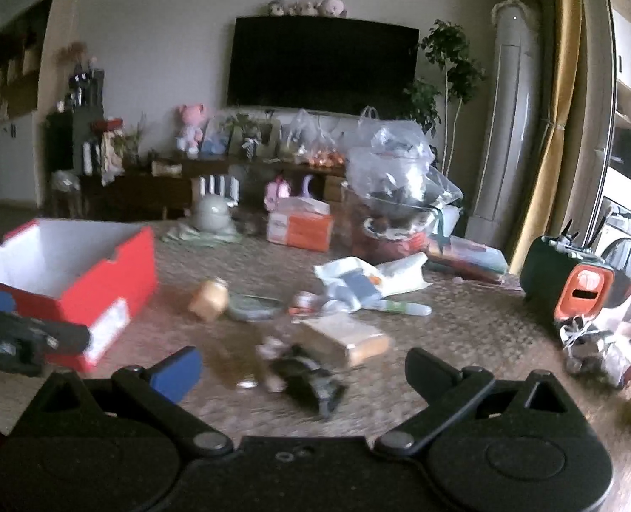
[request] Next: the surface at [480, 308] or the surface at [499, 177], which is closer to the camera?
[reply] the surface at [480, 308]
[request] When you look at this photo, can you tell me which of the two, the surface at [395, 254] or the surface at [507, 355], is positioned farther away from the camera that took it?
[reply] the surface at [395, 254]
[request] Tell me the distance between the surface at [507, 355] and the surface at [395, 254]. A rough figure will do.
[reply] 29 cm
[request] Depth reading at the surface at [445, 101]? A rough figure will do.
[reply] 162 cm
[request] What is the depth value of the surface at [415, 99]? A rough figure will do.
[reply] 155 cm
